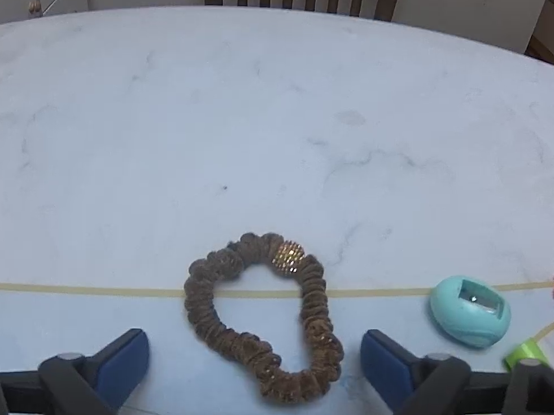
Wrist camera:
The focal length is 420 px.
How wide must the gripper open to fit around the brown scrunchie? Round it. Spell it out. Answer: five centimetres
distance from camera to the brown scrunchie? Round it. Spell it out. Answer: nineteen centimetres
